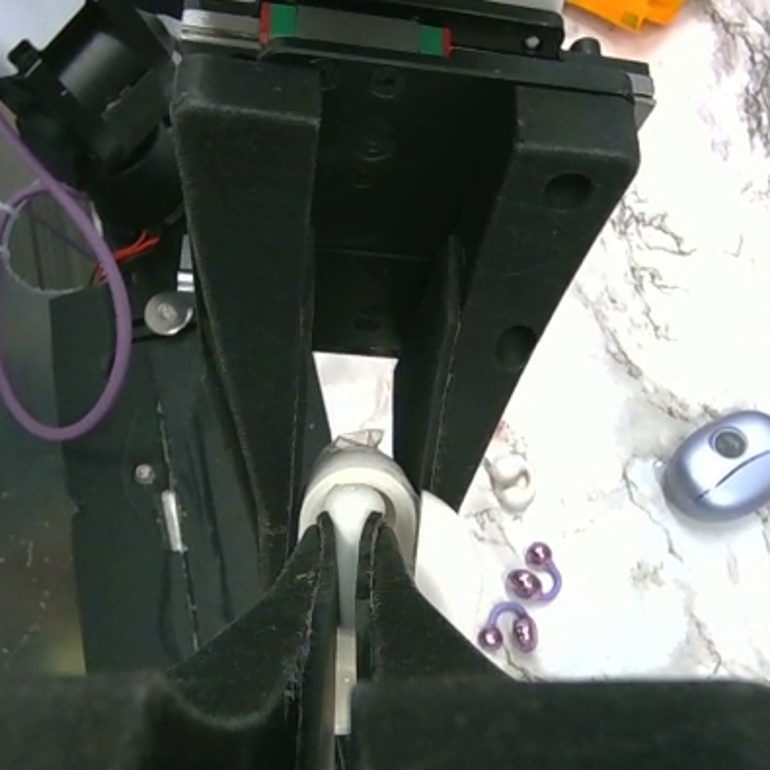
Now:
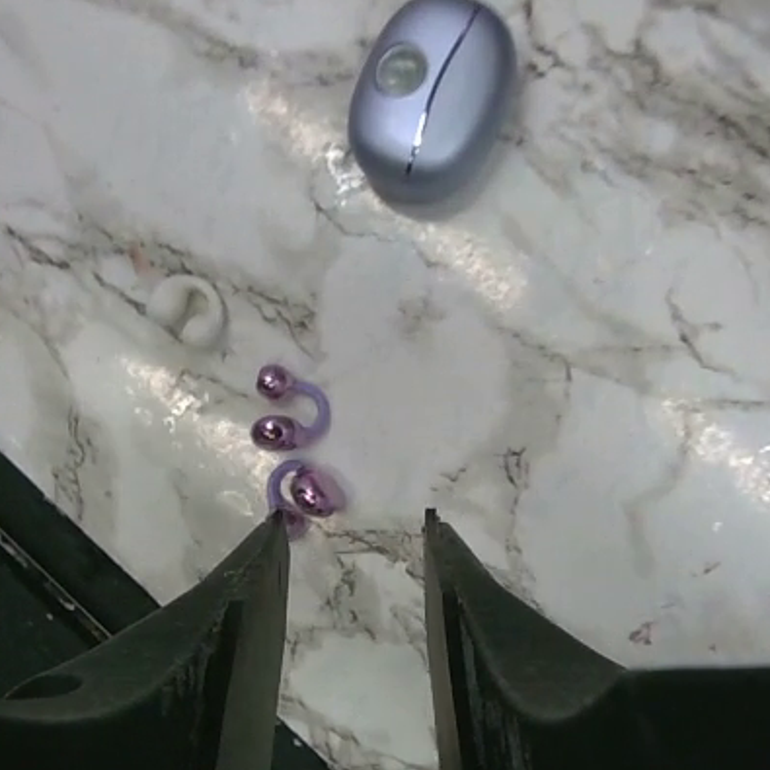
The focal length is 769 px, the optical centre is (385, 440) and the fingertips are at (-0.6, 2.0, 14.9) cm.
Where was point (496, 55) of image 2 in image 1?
out of view
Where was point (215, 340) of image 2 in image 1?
[518, 507]
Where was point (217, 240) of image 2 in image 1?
[554, 455]
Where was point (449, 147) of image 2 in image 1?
[727, 499]
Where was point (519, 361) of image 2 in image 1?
[691, 641]
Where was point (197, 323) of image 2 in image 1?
[515, 492]
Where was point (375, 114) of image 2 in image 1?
[699, 454]
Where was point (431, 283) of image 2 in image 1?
[665, 562]
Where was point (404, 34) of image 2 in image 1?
[740, 425]
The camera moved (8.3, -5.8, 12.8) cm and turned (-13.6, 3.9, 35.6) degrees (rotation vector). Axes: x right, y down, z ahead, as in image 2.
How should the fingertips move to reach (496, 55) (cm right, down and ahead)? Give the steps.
Match in image 1: out of view, so can't triangulate
Depth by eye ≈ 23.2 cm
Right of the camera = (x − centre x) × depth ÷ focal length = (496 − 385) × 23.2 ÷ 769 = 3.3 cm
Down from the camera = (y − centre y) × depth ÷ focal length = (55 − 440) × 23.2 ÷ 769 = -11.6 cm
Offset = (right, down, depth) − fingertips = (3.3, -11.6, 23.2) − (-0.6, 2.0, 14.9) = (3.9, -13.6, 8.3) cm
Between the fingers? no
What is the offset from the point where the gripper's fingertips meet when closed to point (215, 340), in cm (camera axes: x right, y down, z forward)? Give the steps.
Match in image 1: (518, 507)
Lens distortion: small
Corrected for the turn = (518, 507) rotated by (13.6, -3.9, -35.6) degrees = (428, 260)
Shift in x = 428 − 215 = 213 px
Pixels from centre = 428 − 385 = 43 px
Depth = (focal length × move right − pixels from centre × move ahead) ÷ shift = (769 × 8.3 − 43 × 12.8) ÷ 213 = (6382.7 − 550.4) ÷ 213 = 5832.3 ÷ 213 = 27.4 cm
Right of the camera = (x − centre x) × depth ÷ focal length = (215 − 385) × 27.4 ÷ 769 = -6.1 cm
Down from the camera = (y − centre y) × depth ÷ focal length = (340 − 440) × 27.4 ÷ 769 = -3.6 cm
Offset = (right, down, depth) − fingertips = (-6.1, -3.6, 27.4) − (-0.6, 2.0, 14.9) = (-5.5, -5.6, 12.5) cm
Between the fingers? no
